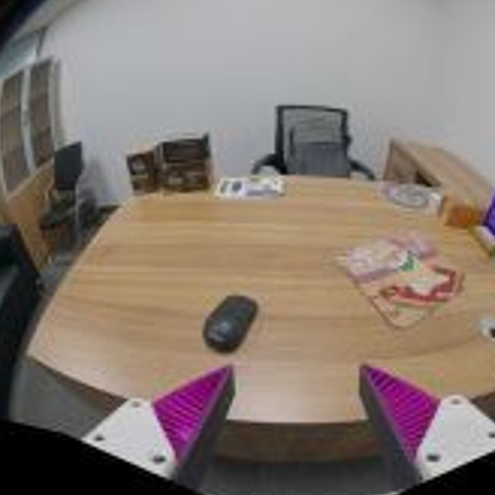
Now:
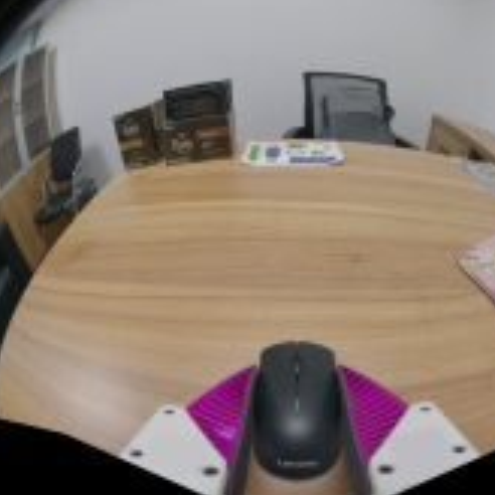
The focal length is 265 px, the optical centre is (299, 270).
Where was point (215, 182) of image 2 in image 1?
[196, 209]
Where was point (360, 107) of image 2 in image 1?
[321, 137]
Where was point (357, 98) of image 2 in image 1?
[319, 129]
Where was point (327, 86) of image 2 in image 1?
[295, 119]
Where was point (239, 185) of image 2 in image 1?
[211, 212]
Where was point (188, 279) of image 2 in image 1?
[178, 264]
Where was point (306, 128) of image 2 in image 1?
[276, 155]
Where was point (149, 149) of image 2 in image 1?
[152, 181]
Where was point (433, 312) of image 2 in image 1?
[304, 283]
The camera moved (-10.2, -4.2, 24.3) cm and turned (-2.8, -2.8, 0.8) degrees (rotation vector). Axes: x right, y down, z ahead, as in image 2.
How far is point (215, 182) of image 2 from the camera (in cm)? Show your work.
In image 1: (196, 209)
Lens distortion: too large to triangulate
Depth by eye ≈ 42.1 cm
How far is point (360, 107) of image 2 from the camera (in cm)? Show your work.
In image 1: (321, 137)
Lens distortion: too large to triangulate
Depth by eye ≈ 100.9 cm
